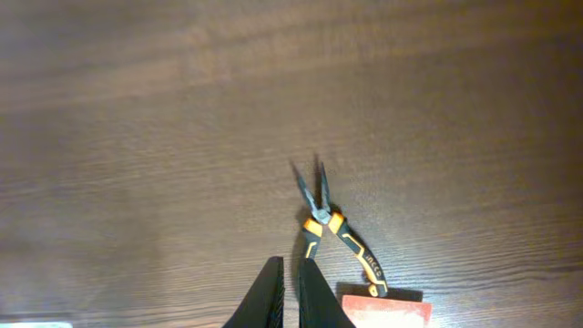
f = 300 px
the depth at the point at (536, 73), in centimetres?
about 33.7 cm

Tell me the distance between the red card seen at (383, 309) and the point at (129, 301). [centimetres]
about 29.0 cm

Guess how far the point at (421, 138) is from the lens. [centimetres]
about 33.7 cm

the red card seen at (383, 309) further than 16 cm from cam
yes

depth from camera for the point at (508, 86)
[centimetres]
about 33.7 cm

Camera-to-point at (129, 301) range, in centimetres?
about 33.7 cm

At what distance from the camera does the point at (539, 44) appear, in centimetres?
about 33.8 cm

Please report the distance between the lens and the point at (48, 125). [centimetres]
about 34.2 cm

